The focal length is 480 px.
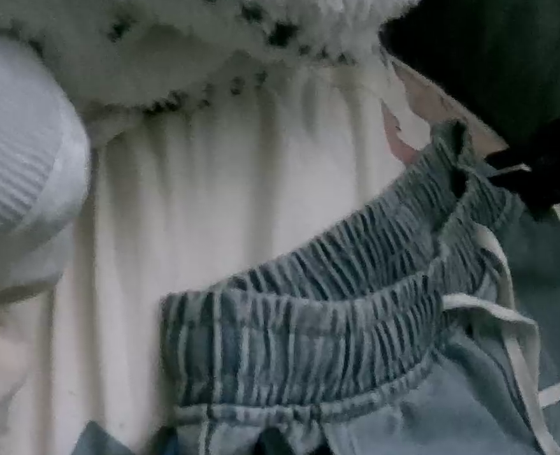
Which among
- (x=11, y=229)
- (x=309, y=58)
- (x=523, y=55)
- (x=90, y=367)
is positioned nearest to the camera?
(x=11, y=229)

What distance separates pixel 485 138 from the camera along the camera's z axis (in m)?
0.413

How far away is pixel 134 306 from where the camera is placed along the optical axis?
0.138 m

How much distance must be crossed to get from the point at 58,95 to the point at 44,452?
0.089 meters

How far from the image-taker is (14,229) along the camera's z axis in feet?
0.248

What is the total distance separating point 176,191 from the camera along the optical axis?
0.548ft

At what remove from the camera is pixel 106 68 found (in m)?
0.118

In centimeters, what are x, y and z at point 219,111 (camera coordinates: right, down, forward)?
(-2.4, -5.0, 19.7)

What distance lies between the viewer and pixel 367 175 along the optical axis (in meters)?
0.252

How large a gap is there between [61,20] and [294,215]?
130 mm

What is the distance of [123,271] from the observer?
0.460ft

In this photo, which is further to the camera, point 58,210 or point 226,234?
point 226,234

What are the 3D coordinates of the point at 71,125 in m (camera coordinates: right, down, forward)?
(-0.039, -0.021, 0.085)

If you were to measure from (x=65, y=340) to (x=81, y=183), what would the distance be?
2.25 inches

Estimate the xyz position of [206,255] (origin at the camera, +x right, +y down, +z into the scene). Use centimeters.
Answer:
(-2.5, 1.0, 16.5)

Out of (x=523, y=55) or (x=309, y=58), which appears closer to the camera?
(x=309, y=58)

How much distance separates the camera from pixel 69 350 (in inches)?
4.68

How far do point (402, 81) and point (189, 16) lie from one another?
0.273 m

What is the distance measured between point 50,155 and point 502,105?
447mm

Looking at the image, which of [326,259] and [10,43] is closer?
[10,43]

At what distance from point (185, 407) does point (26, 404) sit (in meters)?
0.046

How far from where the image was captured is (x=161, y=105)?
16.9cm

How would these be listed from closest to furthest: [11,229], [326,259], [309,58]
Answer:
[11,229], [309,58], [326,259]
